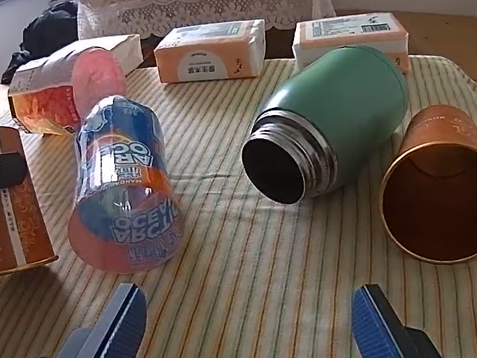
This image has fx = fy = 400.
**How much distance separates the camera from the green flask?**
22.2 centimetres

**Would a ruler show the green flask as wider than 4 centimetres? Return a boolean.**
true

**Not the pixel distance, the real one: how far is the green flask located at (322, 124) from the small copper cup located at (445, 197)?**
10.1 centimetres

